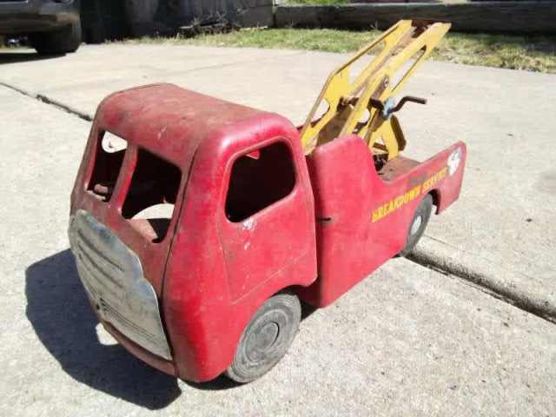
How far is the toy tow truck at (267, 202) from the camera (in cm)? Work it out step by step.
Edges: (70, 194), (460, 194)
True span ≈ 28.9 cm
Span in pixels = 460 - 70 = 390 px
Focal length ≈ 470 px
Distance = focal length * true span / span in pixels = 470 * 28.9 / 390 = 34.8 cm
